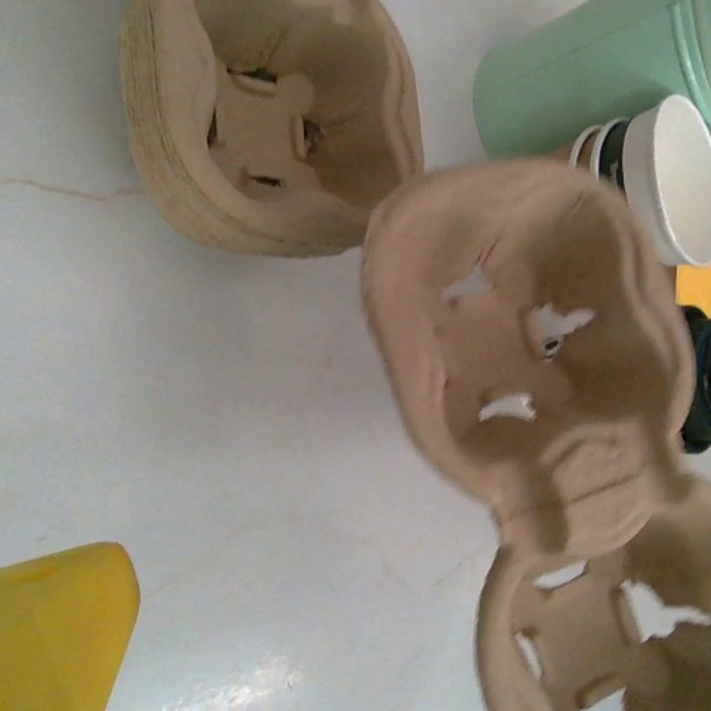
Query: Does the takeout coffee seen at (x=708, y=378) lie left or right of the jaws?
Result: Right.
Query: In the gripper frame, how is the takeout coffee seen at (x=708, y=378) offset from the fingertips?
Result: 16 centimetres right, 8 centimetres down and 22 centimetres forward.
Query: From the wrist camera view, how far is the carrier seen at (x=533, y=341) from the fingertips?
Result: Approx. 13 centimetres.
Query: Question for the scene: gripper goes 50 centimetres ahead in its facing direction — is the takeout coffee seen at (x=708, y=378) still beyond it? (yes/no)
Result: No.
